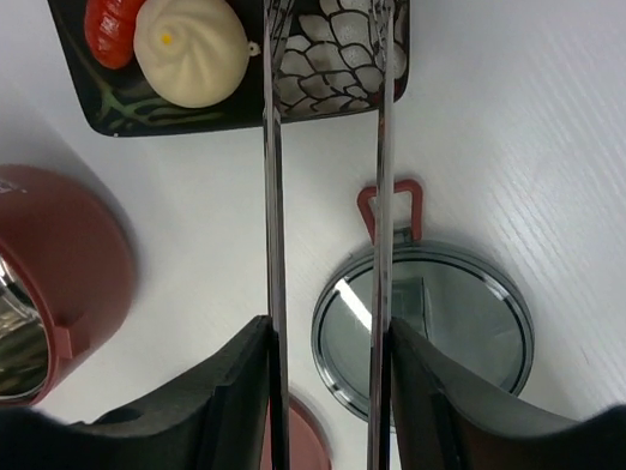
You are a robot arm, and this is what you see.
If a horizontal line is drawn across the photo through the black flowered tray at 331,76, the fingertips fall below it.
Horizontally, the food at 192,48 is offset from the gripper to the left.
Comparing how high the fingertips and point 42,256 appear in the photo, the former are lower.
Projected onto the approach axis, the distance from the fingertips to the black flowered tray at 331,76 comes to 152 mm.
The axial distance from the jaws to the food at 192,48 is 144 mm.
